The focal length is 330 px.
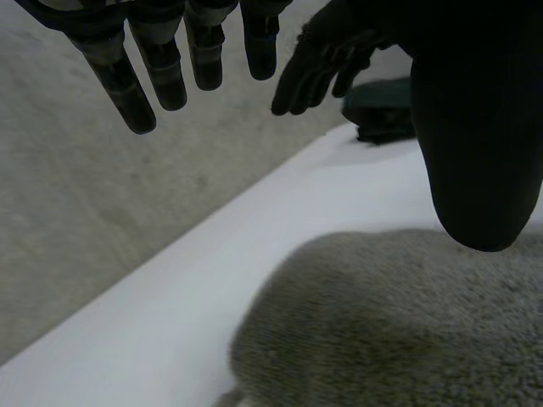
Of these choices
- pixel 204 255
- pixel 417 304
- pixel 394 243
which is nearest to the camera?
pixel 417 304

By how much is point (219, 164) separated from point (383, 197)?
1.377 feet

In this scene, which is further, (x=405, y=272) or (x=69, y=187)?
(x=69, y=187)

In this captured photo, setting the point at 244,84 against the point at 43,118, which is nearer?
the point at 43,118

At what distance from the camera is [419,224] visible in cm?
33.3

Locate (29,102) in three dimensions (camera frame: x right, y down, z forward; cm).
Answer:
(-39.4, -16.9, 53.5)

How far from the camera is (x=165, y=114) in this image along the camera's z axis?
0.668 meters

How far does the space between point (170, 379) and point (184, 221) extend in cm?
42.5

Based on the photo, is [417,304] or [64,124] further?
[64,124]

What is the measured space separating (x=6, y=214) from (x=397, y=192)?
58.4 centimetres

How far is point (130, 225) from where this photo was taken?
63.0 centimetres

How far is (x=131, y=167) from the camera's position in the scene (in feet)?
2.070

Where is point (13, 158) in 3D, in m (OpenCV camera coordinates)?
(-0.411, -0.077, 0.523)

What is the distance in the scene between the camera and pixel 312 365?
9.17 inches

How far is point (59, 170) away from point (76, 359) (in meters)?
0.315

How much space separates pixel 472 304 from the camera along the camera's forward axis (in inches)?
8.63

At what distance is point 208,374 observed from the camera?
0.923 ft

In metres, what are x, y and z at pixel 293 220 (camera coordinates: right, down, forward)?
(0.030, 0.021, 0.484)

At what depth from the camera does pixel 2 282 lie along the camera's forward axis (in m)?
0.517

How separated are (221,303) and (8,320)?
39.6 centimetres

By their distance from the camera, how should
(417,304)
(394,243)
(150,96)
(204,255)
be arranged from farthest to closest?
(150,96), (204,255), (394,243), (417,304)

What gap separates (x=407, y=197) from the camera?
1.288ft

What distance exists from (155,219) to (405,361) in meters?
0.557
